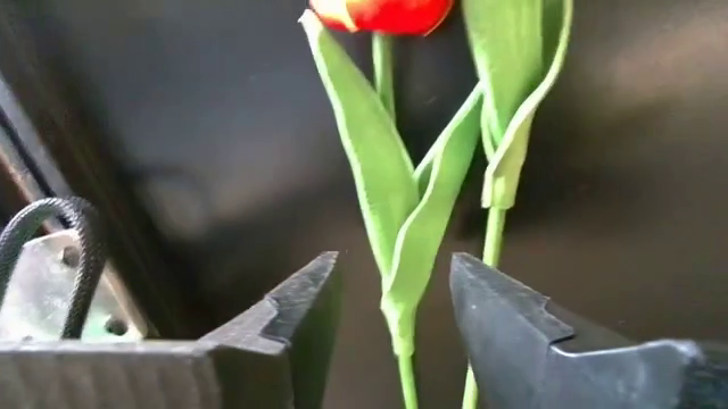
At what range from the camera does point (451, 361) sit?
0.490 ft

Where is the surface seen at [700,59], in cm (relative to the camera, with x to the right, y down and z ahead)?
(8.6, -3.8, 9.5)

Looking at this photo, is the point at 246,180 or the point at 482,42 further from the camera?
the point at 246,180

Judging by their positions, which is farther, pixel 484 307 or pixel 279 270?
pixel 279 270

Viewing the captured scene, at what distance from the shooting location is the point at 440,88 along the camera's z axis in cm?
11.3

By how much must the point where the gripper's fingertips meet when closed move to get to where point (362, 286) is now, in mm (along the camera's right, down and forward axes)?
(-12, 12, 36)

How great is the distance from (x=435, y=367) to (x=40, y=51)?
0.197 metres

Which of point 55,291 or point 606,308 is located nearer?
point 606,308

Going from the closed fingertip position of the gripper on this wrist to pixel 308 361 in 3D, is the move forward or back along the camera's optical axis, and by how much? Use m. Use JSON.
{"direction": "back", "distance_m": 0.041}

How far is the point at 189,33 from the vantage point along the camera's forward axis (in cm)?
12.3

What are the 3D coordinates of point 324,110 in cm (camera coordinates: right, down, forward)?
(-1.4, -3.2, 12.3)

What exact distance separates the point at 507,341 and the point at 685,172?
80 millimetres

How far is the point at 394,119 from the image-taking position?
0.120 meters

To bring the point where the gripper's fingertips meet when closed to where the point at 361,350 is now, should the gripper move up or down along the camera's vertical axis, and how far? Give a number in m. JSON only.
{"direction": "down", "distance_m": 0.042}

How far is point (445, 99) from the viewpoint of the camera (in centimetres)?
11.5

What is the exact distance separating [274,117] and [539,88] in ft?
0.276

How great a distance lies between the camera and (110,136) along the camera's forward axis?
147 millimetres

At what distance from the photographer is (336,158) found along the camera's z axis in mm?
128

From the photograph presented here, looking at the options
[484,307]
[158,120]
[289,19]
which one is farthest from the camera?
[158,120]

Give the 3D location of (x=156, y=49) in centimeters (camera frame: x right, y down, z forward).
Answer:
(-7.4, -5.6, 12.8)

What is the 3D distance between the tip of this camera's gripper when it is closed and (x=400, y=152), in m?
0.038

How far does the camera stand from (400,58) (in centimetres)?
11.2

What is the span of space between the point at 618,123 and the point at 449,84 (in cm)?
4.9

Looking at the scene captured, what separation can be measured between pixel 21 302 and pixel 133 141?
0.093 metres

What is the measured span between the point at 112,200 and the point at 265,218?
6.5 cm

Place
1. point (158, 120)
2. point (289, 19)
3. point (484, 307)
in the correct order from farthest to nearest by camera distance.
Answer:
point (158, 120) → point (289, 19) → point (484, 307)

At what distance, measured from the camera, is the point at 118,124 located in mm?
144
